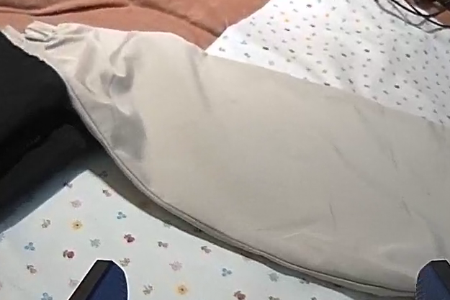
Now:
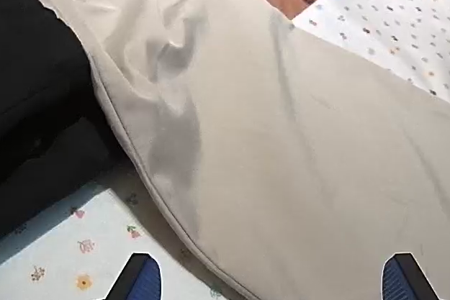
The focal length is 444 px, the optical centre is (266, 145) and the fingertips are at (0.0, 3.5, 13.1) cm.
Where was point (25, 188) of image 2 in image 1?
[33, 165]
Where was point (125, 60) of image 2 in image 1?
[87, 84]
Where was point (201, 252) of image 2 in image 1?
[155, 196]
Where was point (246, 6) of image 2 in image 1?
[169, 45]
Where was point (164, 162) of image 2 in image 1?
[122, 141]
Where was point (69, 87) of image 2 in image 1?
[55, 98]
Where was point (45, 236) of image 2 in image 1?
[48, 199]
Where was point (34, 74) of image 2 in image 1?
[32, 90]
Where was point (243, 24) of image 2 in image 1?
[167, 57]
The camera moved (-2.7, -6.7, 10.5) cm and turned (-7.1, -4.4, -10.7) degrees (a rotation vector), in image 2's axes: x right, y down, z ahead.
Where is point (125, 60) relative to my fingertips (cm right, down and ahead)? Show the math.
Same point in image 1: (87, 84)
Lens distortion: large, but it mostly cancels out here
Without the rotation = (87, 84) rotated by (7.1, 4.4, 10.7) degrees = (140, 0)
Parallax in y = 0 - 60 = -60 px
Pixels from centre = 0 - 145 = -145 px
Depth = (focal length · move down - pixels from centre · move ahead) / parallax = (444 · (-6.7) - (-145) · 10.5) / (-60) = (-2974.8 - (-1522.5)) / (-60) = -1452.3 / (-60) = 24.2 cm
Right of the camera ≈ -8.1 cm
Down from the camera ≈ -4.9 cm
From the fingertips = (right, down, depth) - fingertips = (-8.1, -4.9, 24.2) - (0.0, 3.5, 13.1) = (-8.1, -8.4, 11.1) cm
Between the fingers? no
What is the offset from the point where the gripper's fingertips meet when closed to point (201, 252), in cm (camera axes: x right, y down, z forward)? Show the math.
Same point in image 1: (155, 196)
Lens distortion: small
Without the rotation = (155, 196) rotated by (7.1, 4.4, 10.7) degrees = (189, 123)
Parallax in y = 123 - 252 = -129 px
Pixels from centre = 123 - 145 = -22 px
Depth = (focal length · move down - pixels from centre · move ahead) / parallax = (444 · (-6.7) - (-22) · 10.5) / (-129) = (-2974.8 - (-231)) / (-129) = -2743.8 / (-129) = 21.3 cm
Right of the camera ≈ -3.2 cm
Down from the camera ≈ 5.3 cm
From the fingertips = (right, down, depth) - fingertips = (-3.2, 5.3, 21.3) - (0.0, 3.5, 13.1) = (-3.2, 1.8, 8.2) cm
Between the fingers? no
